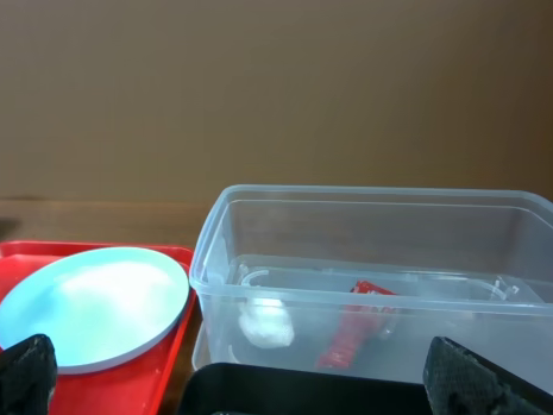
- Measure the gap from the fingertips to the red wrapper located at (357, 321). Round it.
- 7 in.
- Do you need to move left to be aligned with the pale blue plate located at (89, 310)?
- Yep.
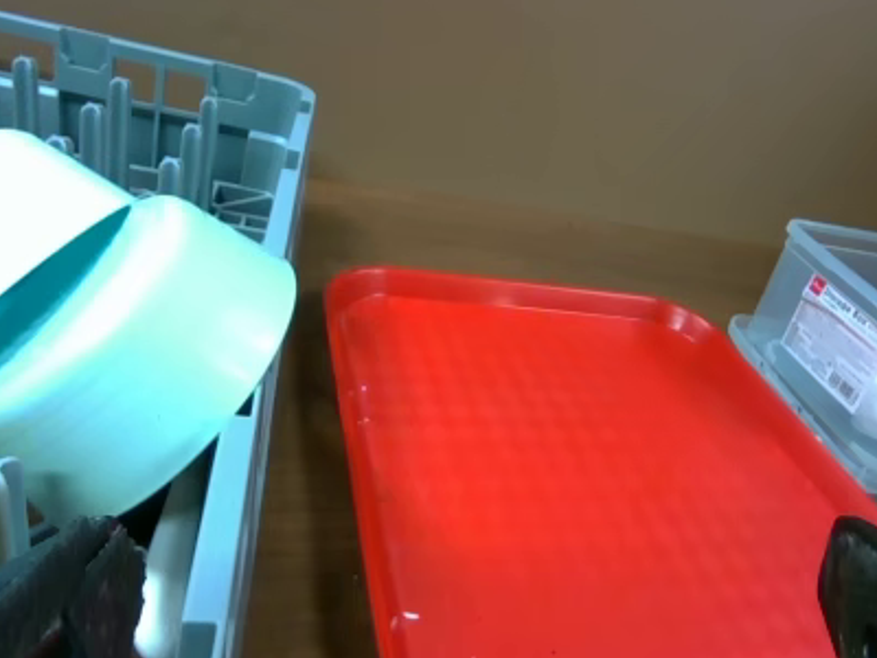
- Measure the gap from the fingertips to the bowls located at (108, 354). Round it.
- 6 in.
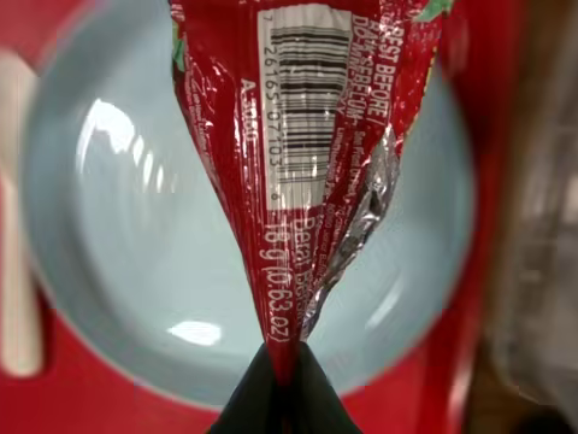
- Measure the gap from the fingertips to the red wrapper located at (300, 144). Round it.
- 2 in.
